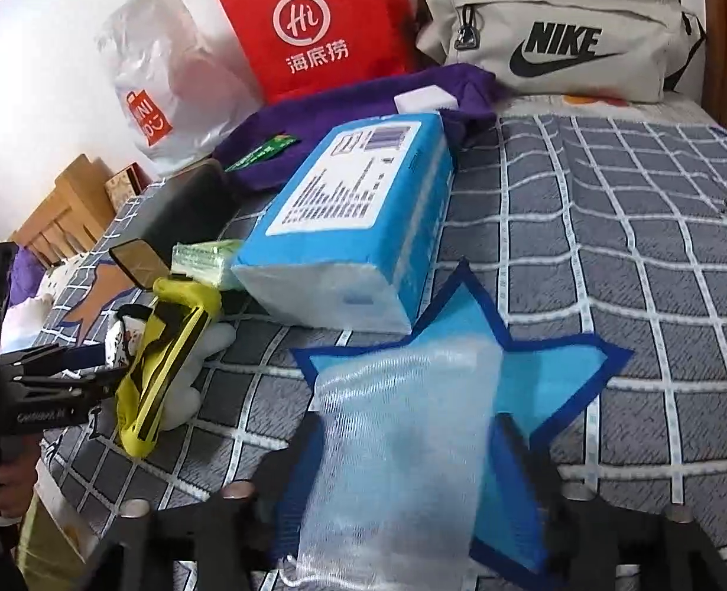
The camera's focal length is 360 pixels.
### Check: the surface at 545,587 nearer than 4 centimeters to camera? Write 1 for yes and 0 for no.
0

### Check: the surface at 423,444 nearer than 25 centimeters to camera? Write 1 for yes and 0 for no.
1

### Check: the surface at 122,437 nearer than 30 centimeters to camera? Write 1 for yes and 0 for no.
1

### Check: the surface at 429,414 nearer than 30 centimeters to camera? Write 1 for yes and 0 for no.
1

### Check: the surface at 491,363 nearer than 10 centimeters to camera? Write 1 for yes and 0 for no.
0

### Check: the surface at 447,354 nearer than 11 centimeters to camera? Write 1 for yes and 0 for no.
0

